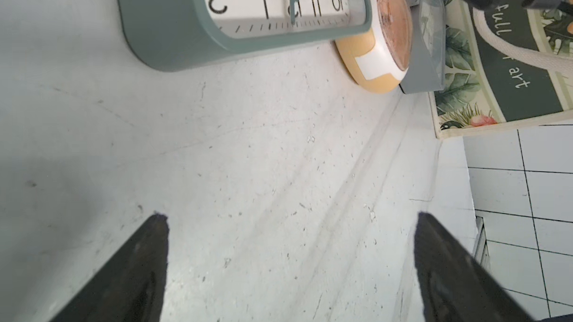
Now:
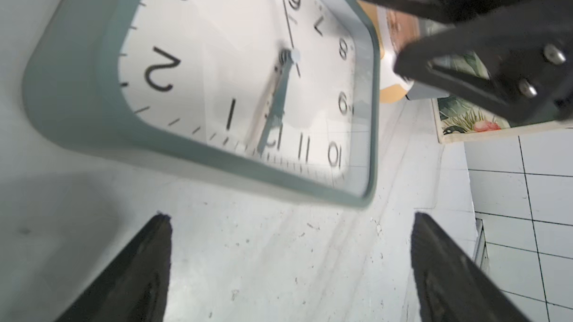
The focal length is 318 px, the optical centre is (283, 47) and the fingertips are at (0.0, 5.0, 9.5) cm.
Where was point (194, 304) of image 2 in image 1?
[188, 266]
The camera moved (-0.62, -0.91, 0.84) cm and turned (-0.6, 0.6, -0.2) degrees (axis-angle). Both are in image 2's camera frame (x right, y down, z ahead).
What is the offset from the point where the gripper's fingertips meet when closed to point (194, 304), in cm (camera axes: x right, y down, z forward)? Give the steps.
Same point in image 1: (188, 266)
Lens distortion: small
Without the rotation = (188, 266) rotated by (0.6, -0.6, 0.2) degrees = (184, 261)
Shift in y = 261 − 304 = -43 px
Pixels from centre = 261 − 47 = 214 px
Depth = (focal length × move down − pixels from centre × move ahead) / shift = (318 × (-0.91) − 214 × 0.84) / (-43) = (-289.38 − 179.76) / (-43) = -469.14 / (-43) = 10.9 cm
Right of the camera ≈ -3.1 cm
Down from the camera ≈ 8.3 cm
Offset = (right, down, depth) − fingertips = (-3.1, 8.3, 10.9) − (0.0, 5.0, 9.5) = (-3.1, 3.3, 1.4) cm
Between the fingers? no
